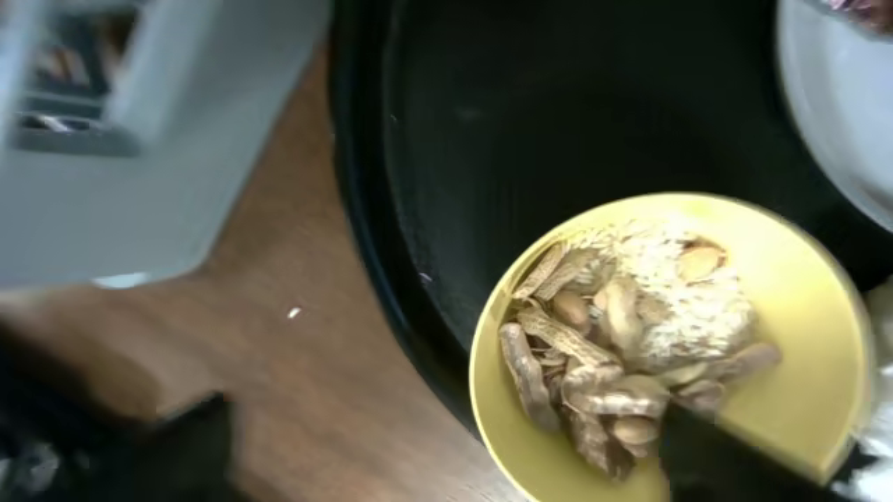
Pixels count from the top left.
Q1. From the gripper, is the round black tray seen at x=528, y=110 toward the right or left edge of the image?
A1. right

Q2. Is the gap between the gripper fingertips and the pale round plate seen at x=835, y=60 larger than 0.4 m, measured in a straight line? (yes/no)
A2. no

